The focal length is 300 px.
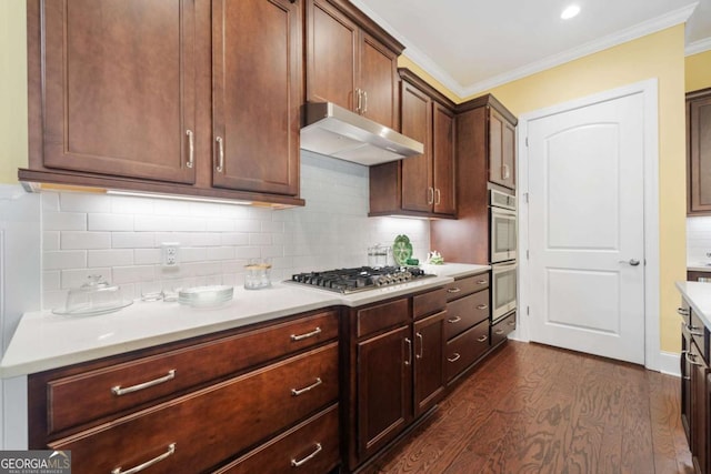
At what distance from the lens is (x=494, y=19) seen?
8.70 ft

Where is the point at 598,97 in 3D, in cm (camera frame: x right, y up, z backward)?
(240, 138, -297)

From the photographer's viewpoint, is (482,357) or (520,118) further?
(520,118)

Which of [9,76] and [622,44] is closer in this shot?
[9,76]

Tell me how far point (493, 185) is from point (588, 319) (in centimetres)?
164

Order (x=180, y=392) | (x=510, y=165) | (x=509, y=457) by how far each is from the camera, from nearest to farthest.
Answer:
(x=180, y=392) < (x=509, y=457) < (x=510, y=165)

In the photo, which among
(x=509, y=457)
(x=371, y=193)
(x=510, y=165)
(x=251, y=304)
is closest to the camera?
(x=251, y=304)

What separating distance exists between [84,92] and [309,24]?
1.19m

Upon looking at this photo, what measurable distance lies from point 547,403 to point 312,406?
1810mm

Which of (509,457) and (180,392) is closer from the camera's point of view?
(180,392)

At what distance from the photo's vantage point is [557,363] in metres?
2.84

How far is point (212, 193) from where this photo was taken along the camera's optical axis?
1.38 m

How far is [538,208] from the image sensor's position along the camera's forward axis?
3.33 m

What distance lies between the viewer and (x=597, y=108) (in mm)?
2986

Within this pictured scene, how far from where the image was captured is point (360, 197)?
2568 millimetres

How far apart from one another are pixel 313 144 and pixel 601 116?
2922 mm

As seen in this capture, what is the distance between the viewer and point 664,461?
159cm

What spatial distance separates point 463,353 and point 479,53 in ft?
9.88

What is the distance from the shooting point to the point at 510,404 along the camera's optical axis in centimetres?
215

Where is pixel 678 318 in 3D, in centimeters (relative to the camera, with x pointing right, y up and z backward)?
(277, -70, -257)

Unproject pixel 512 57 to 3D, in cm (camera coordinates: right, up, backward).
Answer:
(169, 194, -323)

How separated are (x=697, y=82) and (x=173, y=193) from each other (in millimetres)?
4801

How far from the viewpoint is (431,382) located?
1969 millimetres
